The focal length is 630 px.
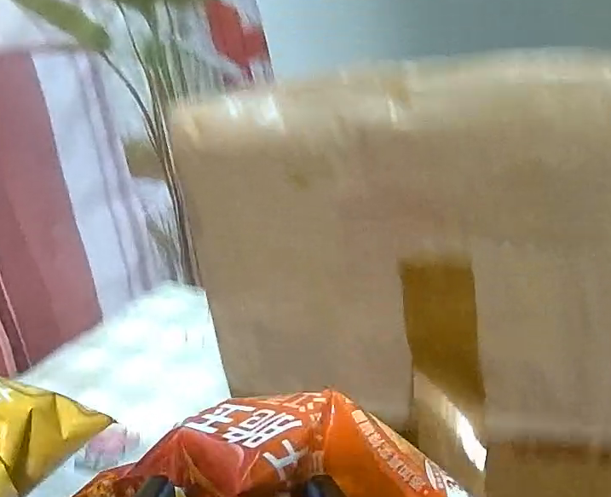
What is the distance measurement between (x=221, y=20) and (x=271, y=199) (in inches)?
25.59

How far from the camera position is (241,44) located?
0.85 m

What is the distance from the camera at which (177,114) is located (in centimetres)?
26.3

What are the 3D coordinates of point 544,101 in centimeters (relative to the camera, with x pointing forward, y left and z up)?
(17.5, -7.1, 4.5)

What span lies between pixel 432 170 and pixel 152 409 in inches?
13.43

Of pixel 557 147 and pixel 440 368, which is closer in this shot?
pixel 557 147

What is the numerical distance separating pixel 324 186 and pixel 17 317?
0.49 meters

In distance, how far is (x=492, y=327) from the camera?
0.21m

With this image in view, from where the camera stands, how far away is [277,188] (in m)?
0.24

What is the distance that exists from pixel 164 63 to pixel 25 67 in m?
0.20

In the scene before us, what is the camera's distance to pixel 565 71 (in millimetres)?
171

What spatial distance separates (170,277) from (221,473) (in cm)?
67.6

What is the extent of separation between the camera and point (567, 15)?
51.53 inches

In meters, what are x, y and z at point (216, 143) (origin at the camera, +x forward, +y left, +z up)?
(0.249, 0.035, 0.042)

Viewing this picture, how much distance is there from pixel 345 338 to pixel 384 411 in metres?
0.03

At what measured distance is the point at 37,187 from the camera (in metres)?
0.61

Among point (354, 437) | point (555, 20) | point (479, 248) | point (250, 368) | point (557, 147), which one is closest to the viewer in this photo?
point (354, 437)

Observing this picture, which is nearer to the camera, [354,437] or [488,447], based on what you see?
[354,437]

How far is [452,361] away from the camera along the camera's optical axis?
224 millimetres

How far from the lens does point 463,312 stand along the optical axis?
0.707 ft

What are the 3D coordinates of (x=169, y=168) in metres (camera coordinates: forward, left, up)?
(0.761, 0.164, 0.100)

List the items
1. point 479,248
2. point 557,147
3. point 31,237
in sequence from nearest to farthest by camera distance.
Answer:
point 557,147 → point 479,248 → point 31,237

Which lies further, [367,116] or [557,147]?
[367,116]
